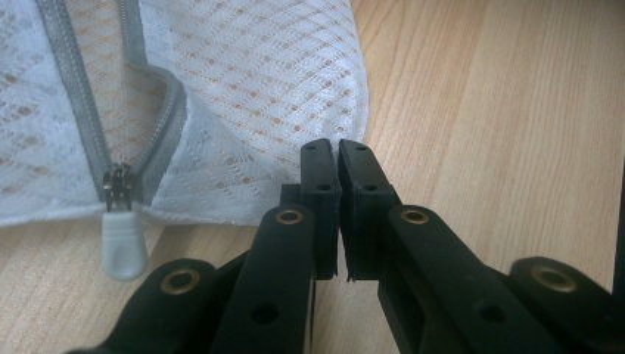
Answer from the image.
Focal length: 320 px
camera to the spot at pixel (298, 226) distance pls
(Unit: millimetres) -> 68
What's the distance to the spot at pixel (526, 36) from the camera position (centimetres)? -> 15
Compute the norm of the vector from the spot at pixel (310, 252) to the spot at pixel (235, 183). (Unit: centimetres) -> 4
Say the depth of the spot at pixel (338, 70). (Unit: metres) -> 0.12
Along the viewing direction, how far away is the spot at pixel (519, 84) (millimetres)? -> 143
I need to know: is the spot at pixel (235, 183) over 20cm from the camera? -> no
